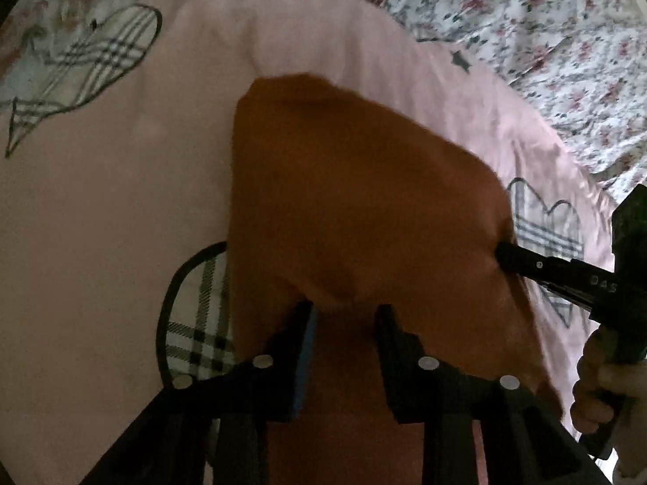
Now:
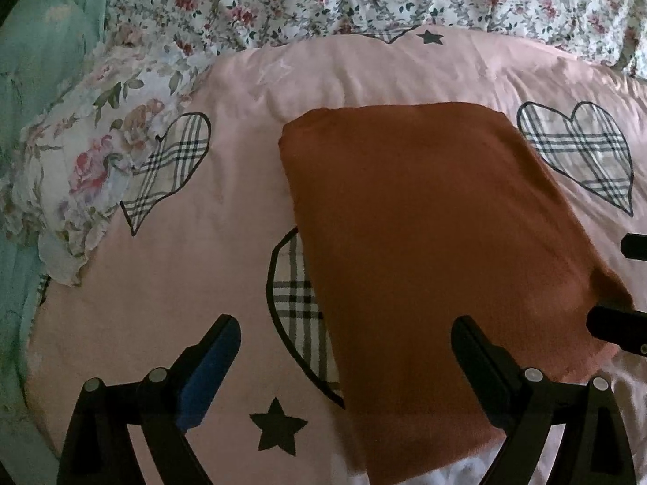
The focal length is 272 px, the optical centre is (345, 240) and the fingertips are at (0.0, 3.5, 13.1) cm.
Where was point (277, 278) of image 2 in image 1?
[174, 317]
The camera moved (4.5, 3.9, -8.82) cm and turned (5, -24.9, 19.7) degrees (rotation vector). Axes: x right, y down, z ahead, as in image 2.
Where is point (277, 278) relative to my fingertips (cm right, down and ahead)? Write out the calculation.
Match in image 1: (174, 317)
Lens distortion: too large to triangulate
Depth by eye ≈ 22.2 cm
Right of the camera ≈ -5.7 cm
Down from the camera ≈ 3.2 cm
From the fingertips = (right, down, depth) - fingertips = (-5.7, 3.2, 22.2) - (0.0, 3.5, 13.1) = (-5.7, -0.3, 9.1) cm
Would the fingertips close on that exact spot? no
